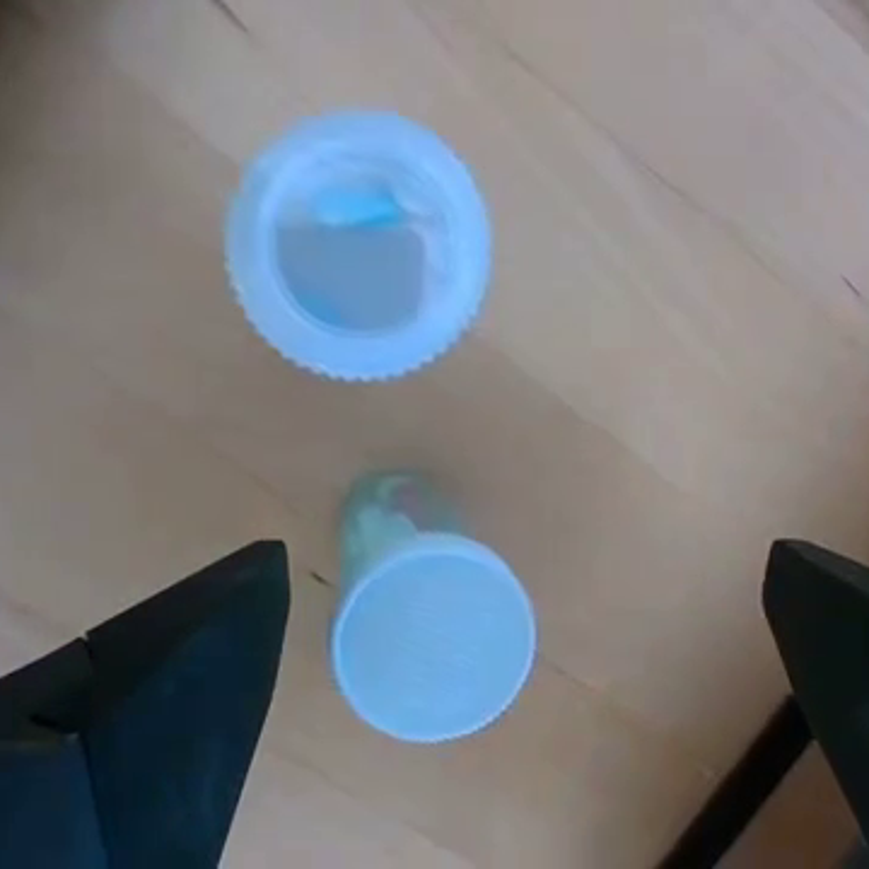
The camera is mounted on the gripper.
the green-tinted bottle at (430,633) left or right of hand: left
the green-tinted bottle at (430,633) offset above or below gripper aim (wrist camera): 1mm down
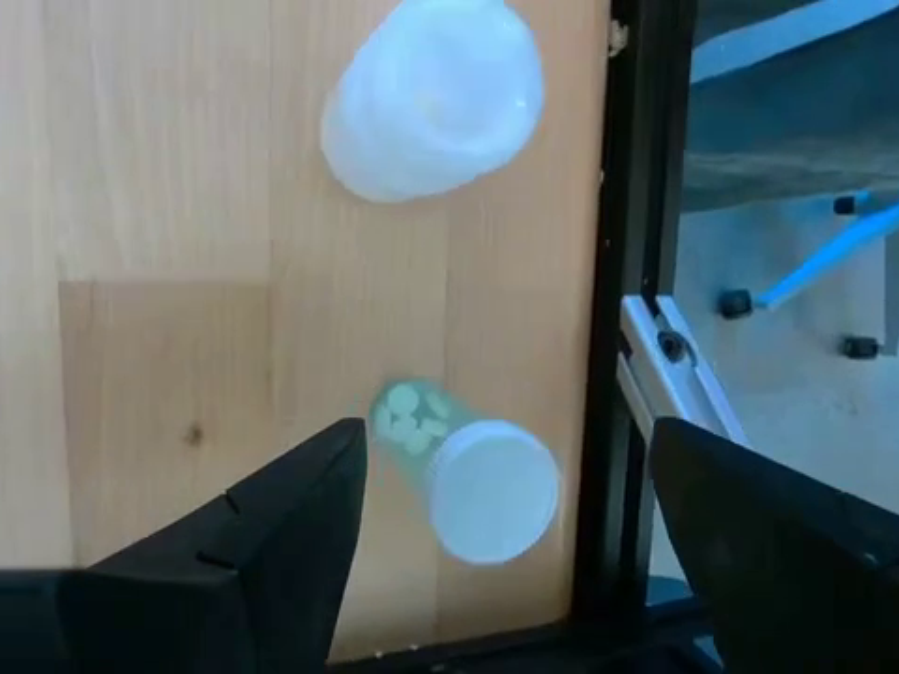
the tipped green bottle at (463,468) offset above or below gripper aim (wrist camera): 5mm down
